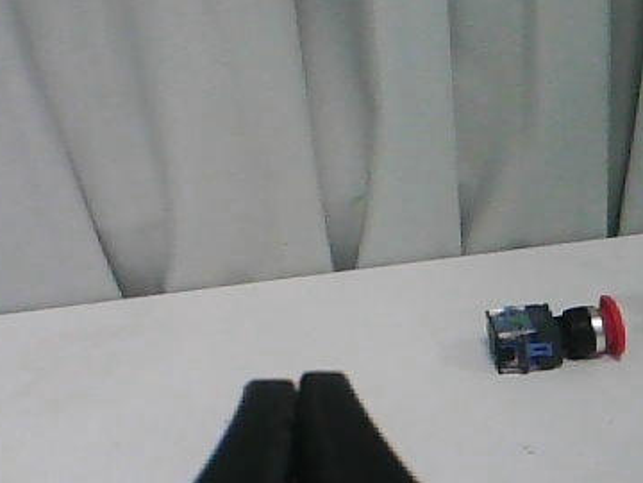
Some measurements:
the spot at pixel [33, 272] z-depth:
62.8 centimetres
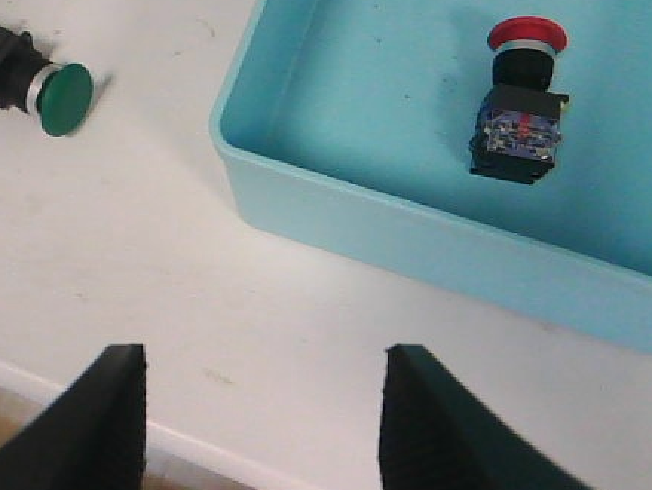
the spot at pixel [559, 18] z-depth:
41.1 centimetres
